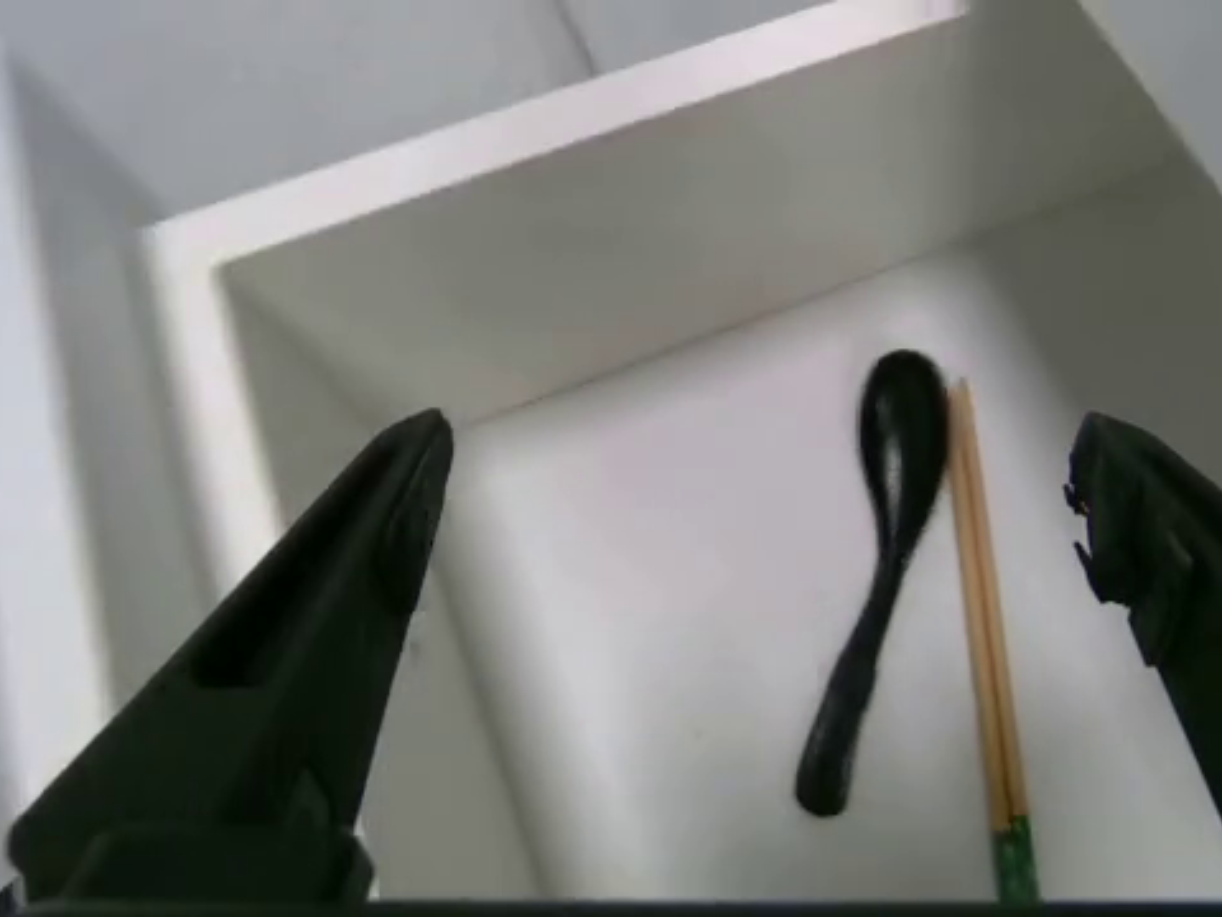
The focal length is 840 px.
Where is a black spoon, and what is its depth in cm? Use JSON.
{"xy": [905, 393], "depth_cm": 30.8}
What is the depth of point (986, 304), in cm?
32.9
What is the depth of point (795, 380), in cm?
33.1
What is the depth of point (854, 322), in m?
0.335
